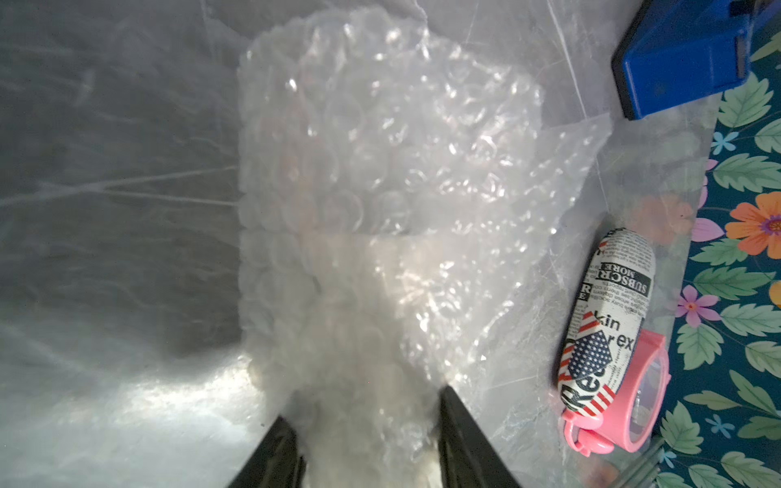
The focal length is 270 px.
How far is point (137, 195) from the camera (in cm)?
8.5
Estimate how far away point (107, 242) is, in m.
0.084
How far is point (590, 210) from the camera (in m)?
0.220
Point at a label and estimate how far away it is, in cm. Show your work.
Pixel: (614, 293)
Edge pixels: (575, 411), (635, 233)
Span in pixels = sqrt((635 - 575)^2 + (411 - 233)^2) = 188 px
Actual span ≈ 15.3 cm
Distance = focal length * actual span / span in pixels = 270 * 15.3 / 188 = 22.0 cm
